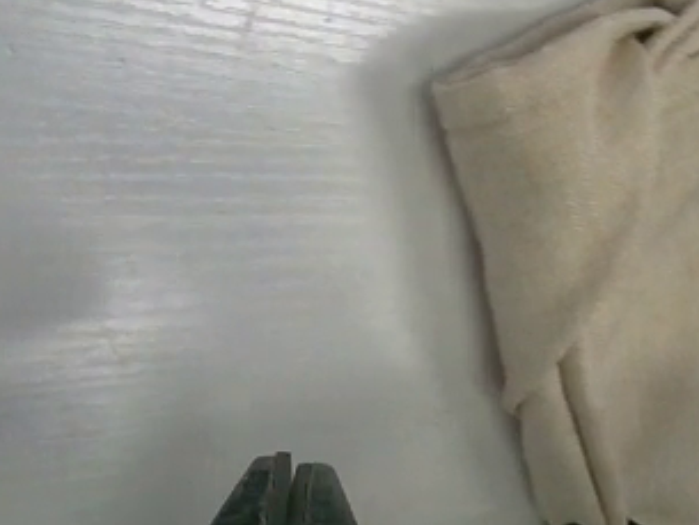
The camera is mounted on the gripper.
Could you estimate how far the surface at (294,299) is from the camera, in centimeters? 20.6
Estimate how far from the lens the surface at (493,273) is. Give it in centimeters. 22.7
the camera and the surface at (221,177) more than 30cm apart? nope
So how far away from us is the surface at (365,170) in this picture, in centimeters? 20.9
What distance separates the surface at (681,340) from the camera, in centimeters? 26.5
how far apart the surface at (294,299) and the surface at (493,273)
Give it in centimeters. 5.3
What depth would a depth sensor at the camera report for the surface at (221,349), in centimeters? 19.9
